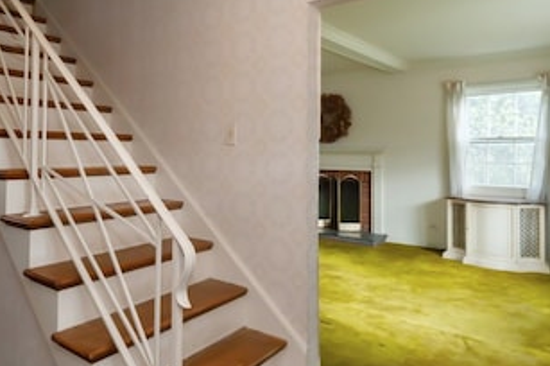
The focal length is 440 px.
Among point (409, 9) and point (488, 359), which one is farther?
point (409, 9)

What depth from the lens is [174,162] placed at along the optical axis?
2672mm

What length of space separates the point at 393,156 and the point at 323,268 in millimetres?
2141

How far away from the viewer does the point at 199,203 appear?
2570 millimetres

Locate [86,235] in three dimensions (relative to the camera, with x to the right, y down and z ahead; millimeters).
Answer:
(-974, 265, 2208)

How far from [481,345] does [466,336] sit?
0.48 feet

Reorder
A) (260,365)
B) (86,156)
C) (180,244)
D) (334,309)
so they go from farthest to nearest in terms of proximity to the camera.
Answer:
(334,309), (86,156), (260,365), (180,244)

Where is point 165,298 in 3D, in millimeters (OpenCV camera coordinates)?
(-550, 554, 2186)

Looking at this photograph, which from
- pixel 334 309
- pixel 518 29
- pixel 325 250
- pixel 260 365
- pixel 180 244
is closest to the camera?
pixel 180 244

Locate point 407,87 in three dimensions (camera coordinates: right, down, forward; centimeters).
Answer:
(175, -133, 621)

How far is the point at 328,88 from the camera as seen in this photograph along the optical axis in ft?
22.5

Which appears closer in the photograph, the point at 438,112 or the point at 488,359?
the point at 488,359

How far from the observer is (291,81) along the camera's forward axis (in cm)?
214

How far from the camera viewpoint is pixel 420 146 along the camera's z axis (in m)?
6.20

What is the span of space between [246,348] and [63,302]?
2.86 feet

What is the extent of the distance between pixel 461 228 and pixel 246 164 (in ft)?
14.1

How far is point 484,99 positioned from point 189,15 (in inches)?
176

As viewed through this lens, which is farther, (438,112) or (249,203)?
(438,112)

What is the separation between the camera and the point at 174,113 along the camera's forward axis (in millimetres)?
2648

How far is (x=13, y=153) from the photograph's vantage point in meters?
2.28

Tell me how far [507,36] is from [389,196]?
8.25 feet

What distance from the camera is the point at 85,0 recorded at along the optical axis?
312 centimetres

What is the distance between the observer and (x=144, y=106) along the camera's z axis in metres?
2.82
